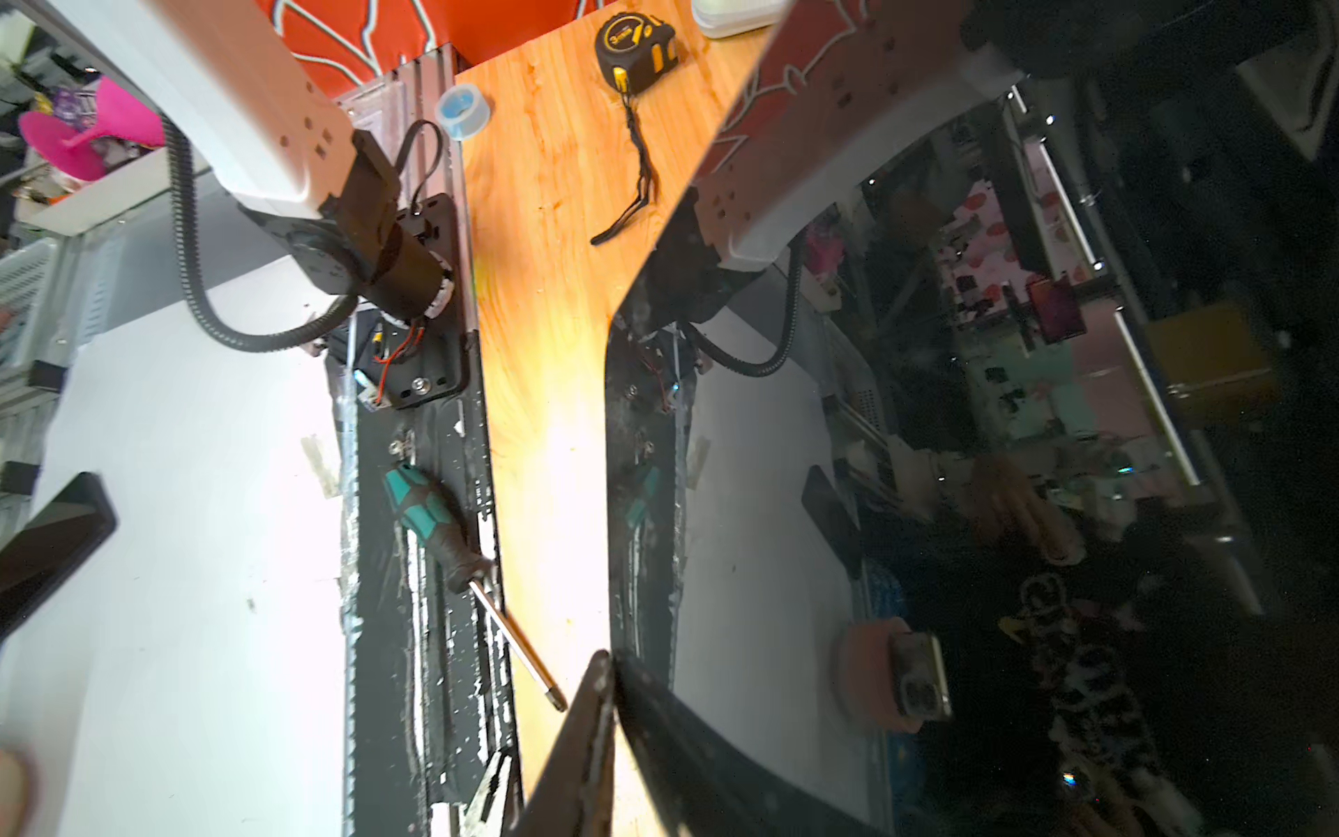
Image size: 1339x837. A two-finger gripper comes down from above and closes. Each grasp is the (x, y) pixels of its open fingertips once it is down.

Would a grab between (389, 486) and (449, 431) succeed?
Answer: No

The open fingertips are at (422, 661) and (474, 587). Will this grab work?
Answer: No

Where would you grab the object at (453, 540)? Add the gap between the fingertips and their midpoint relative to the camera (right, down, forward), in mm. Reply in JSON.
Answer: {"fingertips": [[446, 598], [497, 550]], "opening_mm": 47, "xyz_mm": [-131, 110, 334]}

